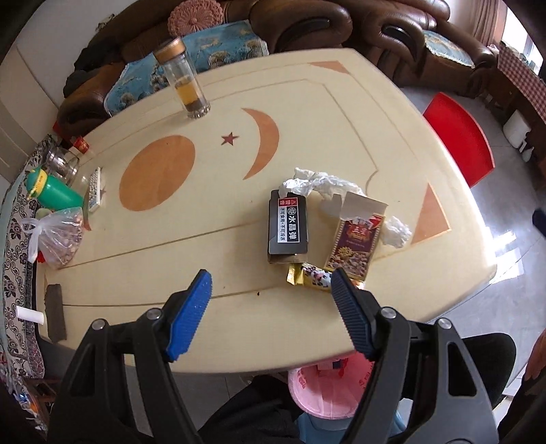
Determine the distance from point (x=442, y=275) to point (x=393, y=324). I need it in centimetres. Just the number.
29.3

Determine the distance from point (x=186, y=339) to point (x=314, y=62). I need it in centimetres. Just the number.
68.7

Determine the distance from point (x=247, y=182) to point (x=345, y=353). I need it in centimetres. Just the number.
30.8

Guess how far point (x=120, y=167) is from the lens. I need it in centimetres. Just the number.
42.3

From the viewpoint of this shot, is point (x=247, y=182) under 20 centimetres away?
No

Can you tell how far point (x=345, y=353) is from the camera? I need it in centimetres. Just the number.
23.6

